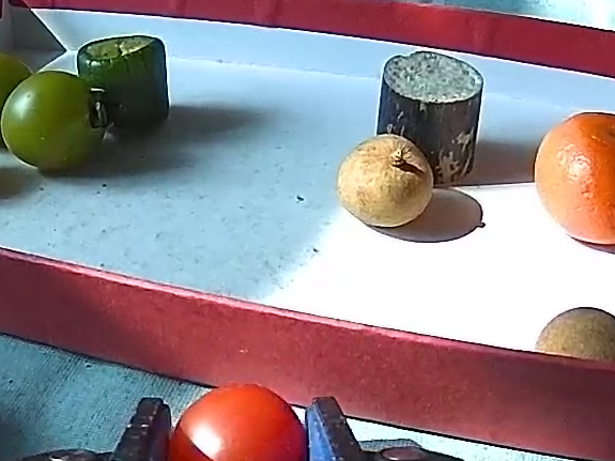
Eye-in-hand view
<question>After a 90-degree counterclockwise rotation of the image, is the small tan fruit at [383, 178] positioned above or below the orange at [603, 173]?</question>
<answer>below</answer>
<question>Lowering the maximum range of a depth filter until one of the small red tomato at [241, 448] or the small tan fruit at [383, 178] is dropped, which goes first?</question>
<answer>the small tan fruit</answer>
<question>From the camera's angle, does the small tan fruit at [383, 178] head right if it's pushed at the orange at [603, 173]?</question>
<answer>yes</answer>
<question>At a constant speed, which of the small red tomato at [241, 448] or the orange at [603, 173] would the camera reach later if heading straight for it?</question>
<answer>the orange</answer>
